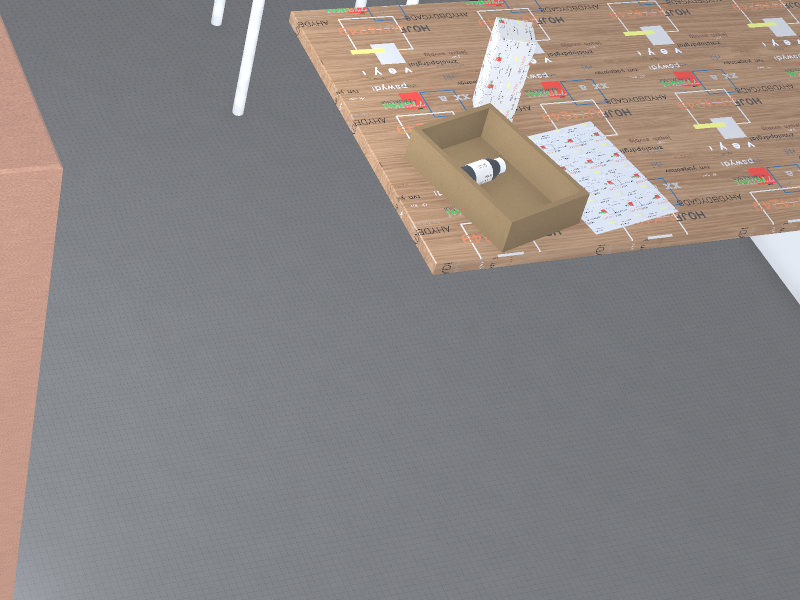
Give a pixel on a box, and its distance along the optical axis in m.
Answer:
(505,65), 3.750 m

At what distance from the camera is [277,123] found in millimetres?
4787

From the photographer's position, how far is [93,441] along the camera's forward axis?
3886mm

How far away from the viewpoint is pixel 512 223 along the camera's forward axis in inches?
138.17

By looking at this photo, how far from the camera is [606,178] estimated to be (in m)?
3.79

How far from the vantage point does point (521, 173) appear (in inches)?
147.24

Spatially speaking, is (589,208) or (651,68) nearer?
(589,208)

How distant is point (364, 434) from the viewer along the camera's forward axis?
4059 mm

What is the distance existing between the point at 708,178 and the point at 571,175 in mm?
298

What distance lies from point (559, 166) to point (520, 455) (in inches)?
29.22

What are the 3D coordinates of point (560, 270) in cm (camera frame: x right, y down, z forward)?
(38.6, -7.1, 459.5)

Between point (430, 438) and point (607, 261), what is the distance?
0.82 m

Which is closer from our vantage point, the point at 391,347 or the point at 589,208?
the point at 589,208

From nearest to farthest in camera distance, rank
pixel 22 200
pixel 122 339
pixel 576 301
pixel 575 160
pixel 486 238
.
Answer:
pixel 22 200 < pixel 486 238 < pixel 575 160 < pixel 122 339 < pixel 576 301

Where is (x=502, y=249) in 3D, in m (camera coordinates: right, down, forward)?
(0.190, -0.094, 3.552)

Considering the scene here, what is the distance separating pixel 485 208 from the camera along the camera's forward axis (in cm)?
355.5

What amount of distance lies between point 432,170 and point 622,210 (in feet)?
1.27

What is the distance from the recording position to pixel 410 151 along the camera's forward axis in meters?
3.68
